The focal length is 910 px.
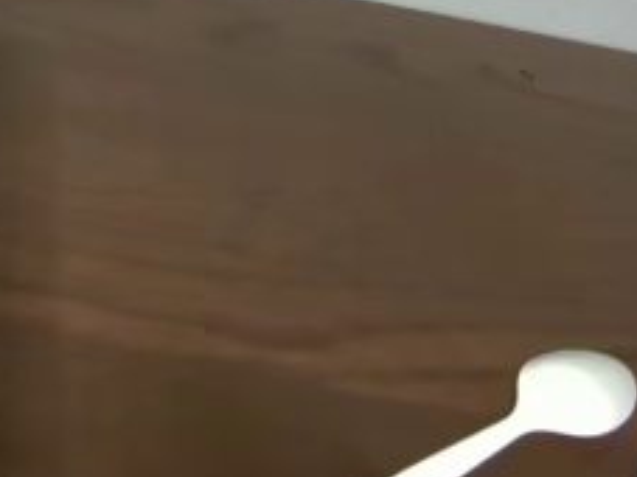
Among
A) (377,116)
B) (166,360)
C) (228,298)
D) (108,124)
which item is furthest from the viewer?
(377,116)

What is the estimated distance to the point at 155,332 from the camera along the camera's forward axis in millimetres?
332

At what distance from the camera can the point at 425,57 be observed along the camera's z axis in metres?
0.559

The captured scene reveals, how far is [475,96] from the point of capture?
1.749ft

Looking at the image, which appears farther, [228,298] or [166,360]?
[228,298]

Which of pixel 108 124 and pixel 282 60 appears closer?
pixel 108 124

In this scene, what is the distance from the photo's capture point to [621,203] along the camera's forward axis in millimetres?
481

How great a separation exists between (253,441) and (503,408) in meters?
0.097

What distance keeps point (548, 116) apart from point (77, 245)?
296 millimetres

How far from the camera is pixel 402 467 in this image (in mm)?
315

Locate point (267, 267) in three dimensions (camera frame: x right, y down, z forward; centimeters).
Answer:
(-2.2, 1.1, 37.5)

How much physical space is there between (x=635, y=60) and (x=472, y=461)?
0.395m

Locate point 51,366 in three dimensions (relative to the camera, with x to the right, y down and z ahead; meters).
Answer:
(-0.092, 0.044, 0.309)

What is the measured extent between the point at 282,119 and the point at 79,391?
0.676 feet

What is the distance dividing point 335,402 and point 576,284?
0.465ft

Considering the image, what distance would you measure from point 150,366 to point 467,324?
0.131 meters

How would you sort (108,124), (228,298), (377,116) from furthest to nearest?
(377,116) > (108,124) > (228,298)

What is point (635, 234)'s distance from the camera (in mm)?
460

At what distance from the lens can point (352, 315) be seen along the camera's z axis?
0.365m

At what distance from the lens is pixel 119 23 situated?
507 millimetres

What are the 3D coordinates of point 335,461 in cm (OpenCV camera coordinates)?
(0.4, 7.2, 30.9)

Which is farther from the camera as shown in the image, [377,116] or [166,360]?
[377,116]

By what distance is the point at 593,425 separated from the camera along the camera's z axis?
1.139ft
